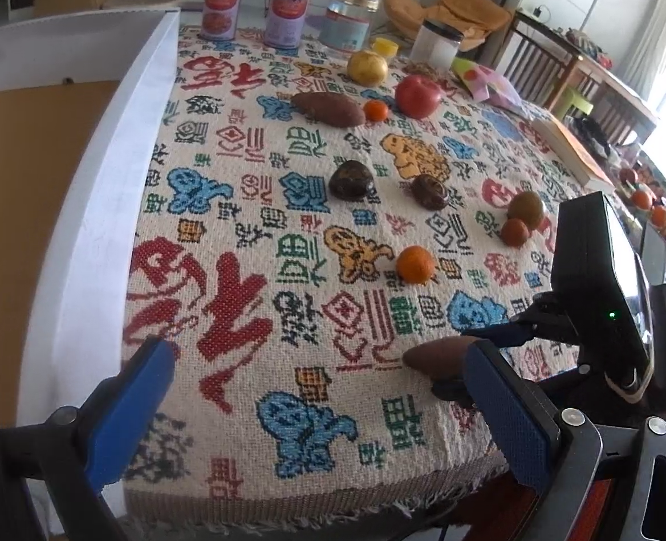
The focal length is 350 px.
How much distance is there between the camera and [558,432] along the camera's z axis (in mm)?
66

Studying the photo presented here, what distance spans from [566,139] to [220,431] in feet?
2.512

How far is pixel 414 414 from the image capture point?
227 millimetres

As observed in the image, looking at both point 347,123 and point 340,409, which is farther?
point 347,123

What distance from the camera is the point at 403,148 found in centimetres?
41.3

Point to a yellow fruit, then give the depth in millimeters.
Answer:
(367, 67), 464 millimeters

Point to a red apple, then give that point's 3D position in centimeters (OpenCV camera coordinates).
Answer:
[418, 95], at (12.2, -24.2, 43.9)

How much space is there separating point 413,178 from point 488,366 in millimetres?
316

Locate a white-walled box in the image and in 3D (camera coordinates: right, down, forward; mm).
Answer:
(115, 182), at (-133, -52, 181)

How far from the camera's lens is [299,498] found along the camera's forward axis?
0.584ft

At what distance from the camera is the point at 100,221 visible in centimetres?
15.8

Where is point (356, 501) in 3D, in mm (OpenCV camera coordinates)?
(16, 149, 191)

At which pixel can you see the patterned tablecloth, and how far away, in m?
[263,204], 0.298 m

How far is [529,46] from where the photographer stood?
5.751 feet

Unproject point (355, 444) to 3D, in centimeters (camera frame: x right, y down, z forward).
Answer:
(1.5, 11.1, 20.4)

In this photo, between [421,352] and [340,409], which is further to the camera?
[421,352]

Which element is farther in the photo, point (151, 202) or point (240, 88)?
point (240, 88)

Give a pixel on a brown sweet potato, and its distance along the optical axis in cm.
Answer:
(435, 358), 23.3 cm

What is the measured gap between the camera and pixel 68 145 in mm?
265

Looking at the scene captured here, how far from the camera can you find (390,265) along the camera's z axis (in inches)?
11.69

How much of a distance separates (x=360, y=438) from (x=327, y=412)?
0.027 metres

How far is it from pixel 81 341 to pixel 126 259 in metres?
0.105

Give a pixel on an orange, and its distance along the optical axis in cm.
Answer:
(416,263), 27.9 cm
